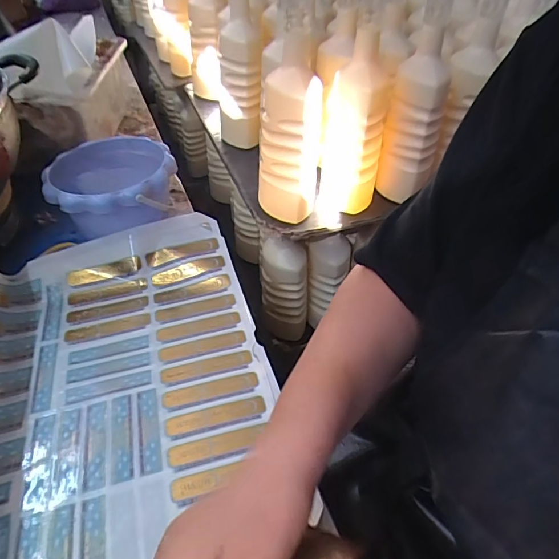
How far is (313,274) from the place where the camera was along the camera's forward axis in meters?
0.73

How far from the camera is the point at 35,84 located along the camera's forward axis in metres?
0.63

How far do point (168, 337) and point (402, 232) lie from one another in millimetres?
280

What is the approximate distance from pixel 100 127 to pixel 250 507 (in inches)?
27.14

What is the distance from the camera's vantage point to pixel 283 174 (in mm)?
552

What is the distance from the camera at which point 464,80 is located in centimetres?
56.9

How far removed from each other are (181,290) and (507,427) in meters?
0.39

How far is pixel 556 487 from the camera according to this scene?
8.40 inches

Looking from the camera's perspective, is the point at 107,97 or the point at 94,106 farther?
the point at 107,97

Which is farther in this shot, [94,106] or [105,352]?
[94,106]

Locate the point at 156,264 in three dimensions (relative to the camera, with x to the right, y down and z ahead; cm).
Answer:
(-15.6, -1.8, 54.9)

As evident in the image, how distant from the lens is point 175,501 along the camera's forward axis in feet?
1.17

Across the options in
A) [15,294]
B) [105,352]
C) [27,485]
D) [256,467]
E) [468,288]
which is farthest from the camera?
[15,294]

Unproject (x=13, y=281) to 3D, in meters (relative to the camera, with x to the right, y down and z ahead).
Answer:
(-0.328, 0.002, 0.537)

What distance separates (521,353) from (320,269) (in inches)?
19.71

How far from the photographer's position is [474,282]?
0.869ft

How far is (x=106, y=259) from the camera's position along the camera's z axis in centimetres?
54.1

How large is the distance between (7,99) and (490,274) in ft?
1.78

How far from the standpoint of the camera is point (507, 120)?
246mm

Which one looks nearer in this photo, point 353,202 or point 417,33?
point 353,202

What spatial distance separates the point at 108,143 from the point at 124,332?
267 mm

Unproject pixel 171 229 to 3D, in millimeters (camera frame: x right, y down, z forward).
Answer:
(-138, -64, 555)

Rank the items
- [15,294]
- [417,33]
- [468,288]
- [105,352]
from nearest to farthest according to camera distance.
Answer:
[468,288] < [105,352] < [15,294] < [417,33]
